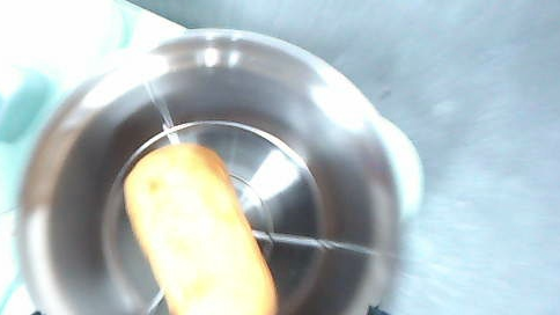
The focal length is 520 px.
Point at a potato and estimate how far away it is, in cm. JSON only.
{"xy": [190, 224], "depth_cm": 20.2}
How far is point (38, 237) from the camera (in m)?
0.21
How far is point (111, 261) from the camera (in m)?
0.23
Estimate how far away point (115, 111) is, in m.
0.20
